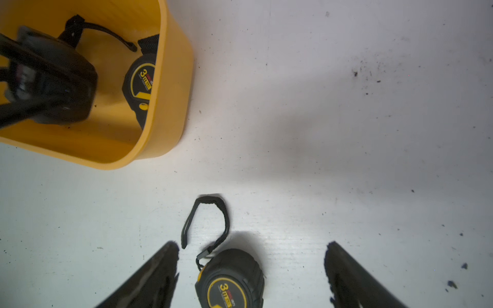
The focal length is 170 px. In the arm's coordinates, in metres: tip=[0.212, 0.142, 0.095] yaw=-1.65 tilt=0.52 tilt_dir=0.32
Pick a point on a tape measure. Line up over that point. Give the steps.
Tape measure: pixel (230, 281)
Where the gripper would land: (267, 206)
Error right in the image ≈ -0.029 m
Error up in the image ≈ -0.054 m
Image right, in the arm's axes = (cos(yaw), sin(yaw)) = (cos(-1.65), sin(-1.65)) = (-0.079, -0.997)
Image up, in the arm's axes = (-sin(yaw), cos(yaw)) = (0.997, -0.079)
Move = error right × image right + error up × image up = -0.029 × (-0.079, -0.997) + (-0.054) × (0.997, -0.079) = (-0.052, 0.033) m
Target = tip + move = (0.212, 0.142) + (-0.052, 0.033) = (0.160, 0.175) m
Distance to move = √((-0.052)² + 0.033²) = 0.062 m
Lined up to begin with (within 0.02 m)? 0.062 ≥ 0.02, so no
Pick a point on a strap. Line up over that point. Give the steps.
Strap: pixel (206, 199)
Where the gripper would land: (267, 206)
Error right in the image ≈ -0.068 m
Error up in the image ≈ 0.004 m
Image right, in the arm's axes = (cos(yaw), sin(yaw)) = (cos(-1.65), sin(-1.65)) = (-0.079, -0.997)
Image up, in the arm's axes = (-sin(yaw), cos(yaw)) = (0.997, -0.079)
Move = error right × image right + error up × image up = -0.068 × (-0.079, -0.997) + 0.004 × (0.997, -0.079) = (0.009, 0.067) m
Target = tip + move = (0.212, 0.142) + (0.009, 0.067) = (0.221, 0.209) m
Distance to move = √(0.009² + 0.067²) = 0.068 m
Lined up to begin with (within 0.02 m)? 0.068 ≥ 0.02, so no
